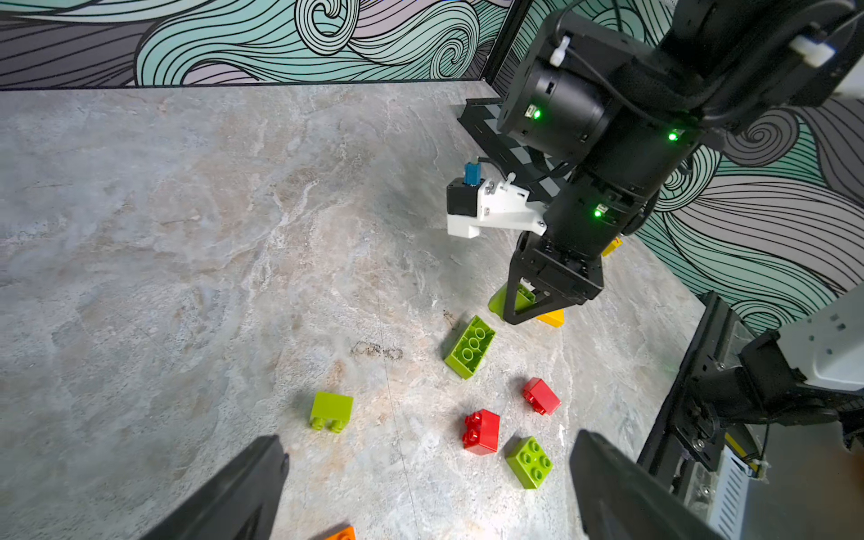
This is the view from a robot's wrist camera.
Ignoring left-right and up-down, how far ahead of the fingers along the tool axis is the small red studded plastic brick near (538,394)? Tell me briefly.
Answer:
7.1 inches forward.
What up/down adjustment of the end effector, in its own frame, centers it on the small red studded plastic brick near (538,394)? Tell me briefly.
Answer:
Go 6.9 inches down.
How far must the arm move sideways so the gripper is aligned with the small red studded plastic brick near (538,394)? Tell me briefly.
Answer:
4.9 inches to the right.
